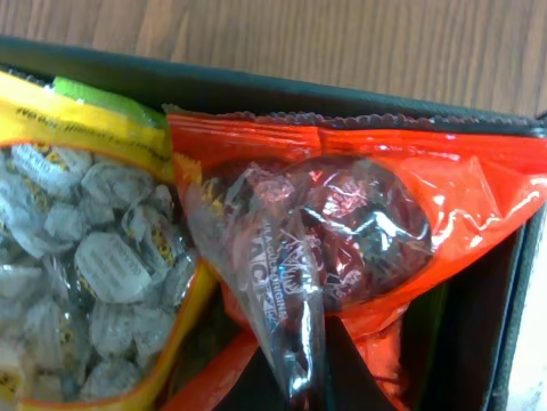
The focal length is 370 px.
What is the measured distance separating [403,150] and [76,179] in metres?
0.10

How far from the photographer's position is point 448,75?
0.15m

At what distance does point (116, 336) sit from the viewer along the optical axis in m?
0.12

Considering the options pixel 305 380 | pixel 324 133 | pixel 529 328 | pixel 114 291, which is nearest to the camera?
pixel 305 380

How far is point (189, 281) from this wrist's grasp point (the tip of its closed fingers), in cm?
4.1

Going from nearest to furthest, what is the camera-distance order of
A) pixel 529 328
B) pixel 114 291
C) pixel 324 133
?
pixel 324 133
pixel 114 291
pixel 529 328

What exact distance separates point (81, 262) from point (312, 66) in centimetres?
12.0

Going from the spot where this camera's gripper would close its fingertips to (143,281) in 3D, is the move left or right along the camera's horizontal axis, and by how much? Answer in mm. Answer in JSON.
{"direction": "left", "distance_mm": 47}

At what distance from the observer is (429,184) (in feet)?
0.26

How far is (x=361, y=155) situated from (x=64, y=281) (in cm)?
10.0

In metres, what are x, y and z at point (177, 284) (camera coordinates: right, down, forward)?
(-0.030, 0.025, 0.118)

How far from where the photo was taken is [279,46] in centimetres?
17.0

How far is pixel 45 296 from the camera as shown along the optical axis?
0.400 ft

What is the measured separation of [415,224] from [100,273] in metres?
0.09

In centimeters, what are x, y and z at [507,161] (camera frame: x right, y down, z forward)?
(5.3, -1.0, 7.9)

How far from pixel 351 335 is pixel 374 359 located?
0.043ft

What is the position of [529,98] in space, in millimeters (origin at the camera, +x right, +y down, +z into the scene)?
(105, -44, 142)

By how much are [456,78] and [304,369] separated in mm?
138

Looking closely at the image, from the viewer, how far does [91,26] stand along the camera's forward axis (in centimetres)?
19.5

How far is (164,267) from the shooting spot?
11.7 centimetres

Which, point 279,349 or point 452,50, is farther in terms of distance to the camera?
point 452,50

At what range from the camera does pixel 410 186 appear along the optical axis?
8.0 centimetres

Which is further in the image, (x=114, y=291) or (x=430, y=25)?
(x=430, y=25)

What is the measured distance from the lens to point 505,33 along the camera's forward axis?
146mm

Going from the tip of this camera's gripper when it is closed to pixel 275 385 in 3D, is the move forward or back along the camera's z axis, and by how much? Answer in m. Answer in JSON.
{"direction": "back", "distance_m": 0.032}

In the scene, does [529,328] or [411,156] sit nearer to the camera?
[411,156]

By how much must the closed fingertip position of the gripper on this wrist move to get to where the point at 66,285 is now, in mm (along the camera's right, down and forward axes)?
(-72, -9, 26)
